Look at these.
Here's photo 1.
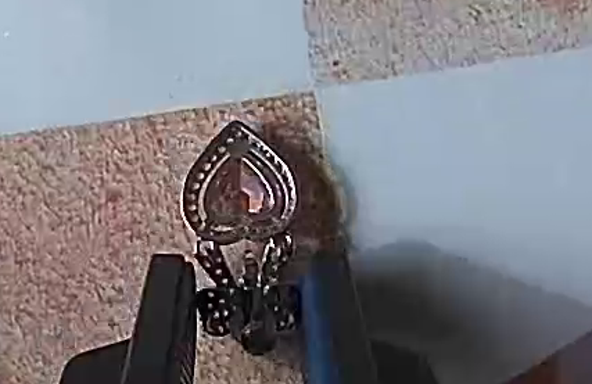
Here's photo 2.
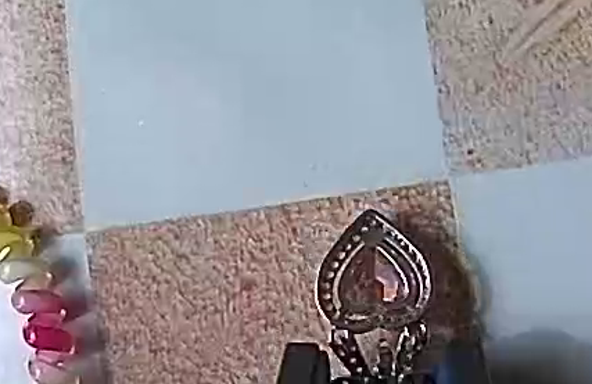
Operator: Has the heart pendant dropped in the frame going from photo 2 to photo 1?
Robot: no
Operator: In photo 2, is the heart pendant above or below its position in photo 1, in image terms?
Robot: below
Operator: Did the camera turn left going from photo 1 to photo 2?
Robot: yes
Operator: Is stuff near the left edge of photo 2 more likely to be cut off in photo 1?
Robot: yes
